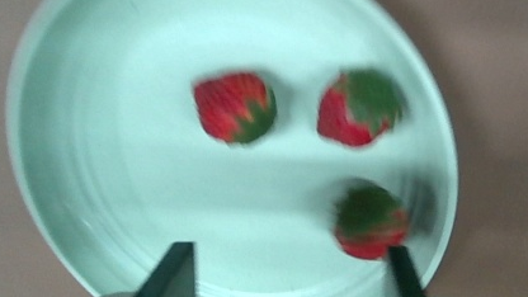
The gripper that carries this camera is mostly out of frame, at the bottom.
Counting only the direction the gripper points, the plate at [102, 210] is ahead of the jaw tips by 8.5 cm.
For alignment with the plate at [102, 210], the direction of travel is left.
